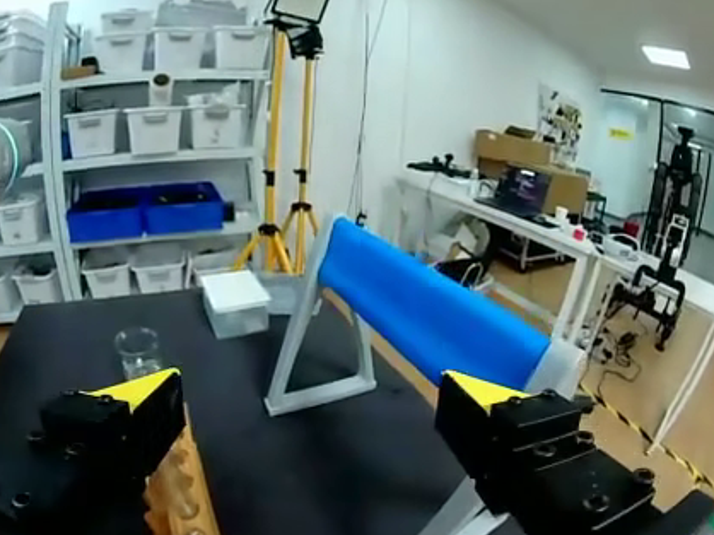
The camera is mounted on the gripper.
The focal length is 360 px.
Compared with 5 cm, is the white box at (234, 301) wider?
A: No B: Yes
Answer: B
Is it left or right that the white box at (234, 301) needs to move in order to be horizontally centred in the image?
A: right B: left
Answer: A
